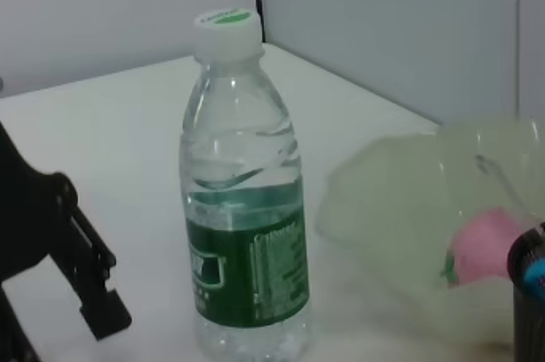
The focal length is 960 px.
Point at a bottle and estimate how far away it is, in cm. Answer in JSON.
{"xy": [240, 180], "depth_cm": 44.5}
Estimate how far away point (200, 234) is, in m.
0.459
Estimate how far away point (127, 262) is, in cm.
59.7
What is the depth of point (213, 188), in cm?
44.9
